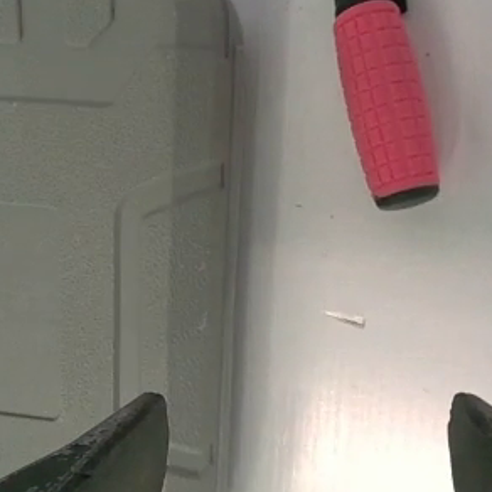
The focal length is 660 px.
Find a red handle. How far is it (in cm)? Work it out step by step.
Location: (379, 68)
Opposite edges: (364, 4), (410, 204)
Span in the image = √((410 - 364)² + (204 - 4)²) = 205 px
Physical span ≈ 5.6 cm
Distance from the camera = focal length · physical span / span in the image = 660 · 5.6 / 205 = 18.0 cm
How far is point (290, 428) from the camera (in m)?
0.234
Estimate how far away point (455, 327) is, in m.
0.202
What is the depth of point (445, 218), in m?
0.197
